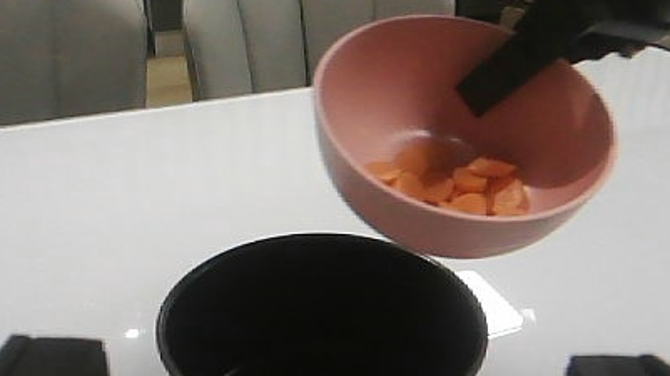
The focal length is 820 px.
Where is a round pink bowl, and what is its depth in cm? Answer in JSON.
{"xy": [388, 77], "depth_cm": 39.9}
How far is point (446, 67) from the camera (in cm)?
40.0
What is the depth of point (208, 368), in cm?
48.4
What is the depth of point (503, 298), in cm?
59.1
